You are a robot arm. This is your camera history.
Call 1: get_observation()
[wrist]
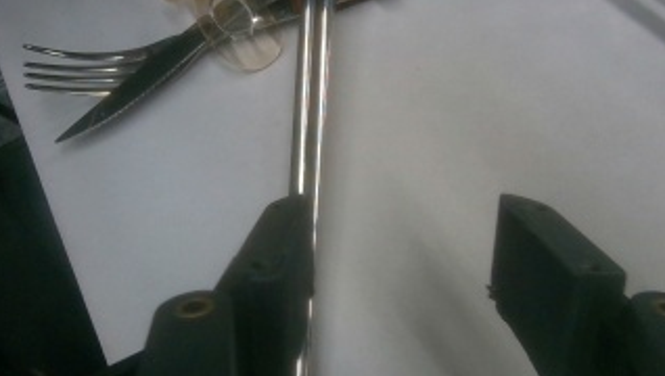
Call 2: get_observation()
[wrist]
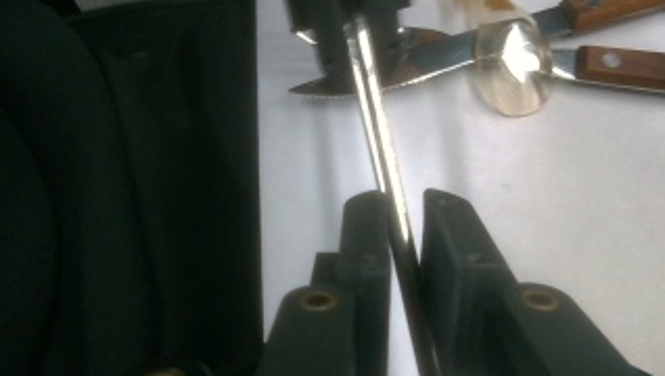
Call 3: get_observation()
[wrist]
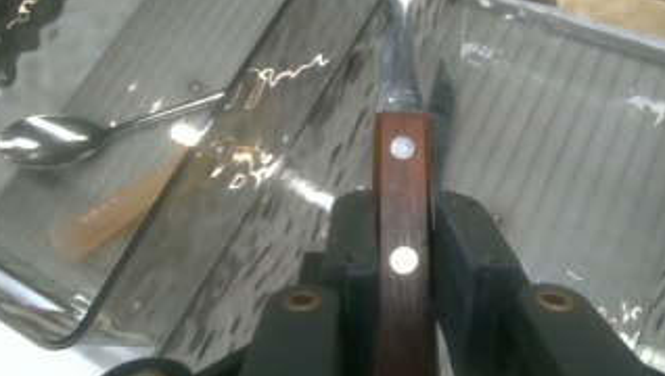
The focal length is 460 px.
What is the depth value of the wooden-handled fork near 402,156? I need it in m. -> 0.090
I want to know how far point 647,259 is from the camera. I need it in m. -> 0.195
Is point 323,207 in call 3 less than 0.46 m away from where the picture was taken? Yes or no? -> yes
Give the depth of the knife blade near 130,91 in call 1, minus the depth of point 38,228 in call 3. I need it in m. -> -0.078
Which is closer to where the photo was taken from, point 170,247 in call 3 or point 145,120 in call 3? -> point 170,247 in call 3
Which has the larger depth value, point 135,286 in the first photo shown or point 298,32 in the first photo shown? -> point 298,32 in the first photo shown
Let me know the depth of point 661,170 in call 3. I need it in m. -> 0.208
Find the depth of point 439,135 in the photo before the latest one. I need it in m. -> 0.165
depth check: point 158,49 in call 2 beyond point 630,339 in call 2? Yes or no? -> yes
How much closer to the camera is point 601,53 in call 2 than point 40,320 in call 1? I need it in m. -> 0.053
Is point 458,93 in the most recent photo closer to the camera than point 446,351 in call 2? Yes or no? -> no
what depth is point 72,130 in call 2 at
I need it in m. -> 0.222
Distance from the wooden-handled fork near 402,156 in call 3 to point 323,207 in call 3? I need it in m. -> 0.131
